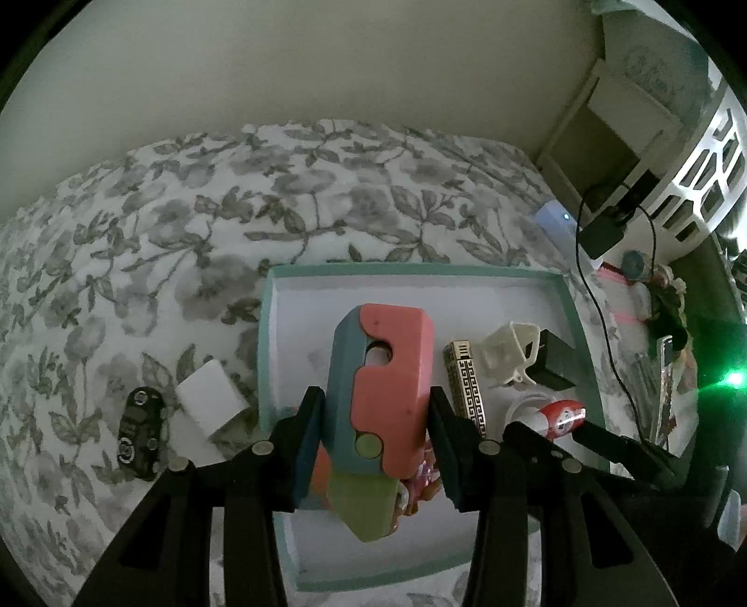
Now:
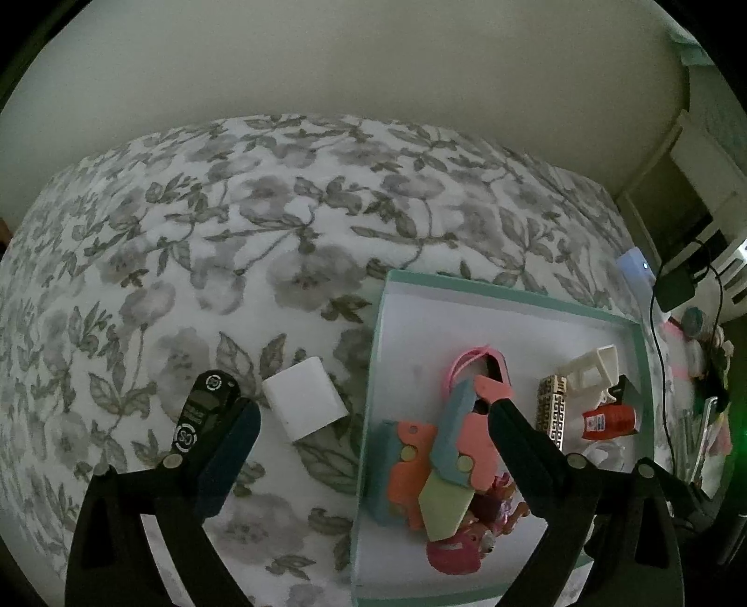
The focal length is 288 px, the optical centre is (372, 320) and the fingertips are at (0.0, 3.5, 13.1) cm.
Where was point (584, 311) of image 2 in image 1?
[492, 272]
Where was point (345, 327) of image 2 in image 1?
[243, 328]
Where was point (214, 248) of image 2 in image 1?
[130, 278]
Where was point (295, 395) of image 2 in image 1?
[202, 397]
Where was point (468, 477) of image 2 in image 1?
[379, 464]
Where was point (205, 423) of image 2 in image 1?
[138, 434]
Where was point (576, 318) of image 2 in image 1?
[483, 280]
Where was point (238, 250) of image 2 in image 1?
[148, 276]
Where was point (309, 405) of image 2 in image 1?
[213, 403]
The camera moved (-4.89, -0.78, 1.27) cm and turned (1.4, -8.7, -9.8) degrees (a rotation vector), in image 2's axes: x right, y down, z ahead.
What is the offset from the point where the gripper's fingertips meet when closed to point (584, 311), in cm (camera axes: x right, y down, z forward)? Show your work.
In image 1: (492, 272)
Lens distortion: too large to triangulate
Depth ≈ 21.6 cm
Right of the camera ≈ 19.9 cm
Down from the camera ≈ -0.9 cm
Offset = (right, down, depth) - fingertips = (19.9, -0.9, 21.6) - (0.0, 3.5, 13.1) = (19.9, -4.4, 8.5) cm
Would closing now pinch that exact spot? no
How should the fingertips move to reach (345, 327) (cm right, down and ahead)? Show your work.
In image 1: (243, 328)
Lens distortion: too large to triangulate
Depth ≈ 21.2 cm
Right of the camera = (x - centre x) * depth / focal length = (345 - 372) * 21.2 / 288 = -2.0 cm
Down from the camera = (y - centre y) * depth / focal length = (327 - 320) * 21.2 / 288 = 0.5 cm
Offset = (right, down, depth) - fingertips = (-2.0, 0.5, 21.2) - (0.0, 3.5, 13.1) = (-2.0, -3.0, 8.1) cm
Would closing now pinch that exact spot? no
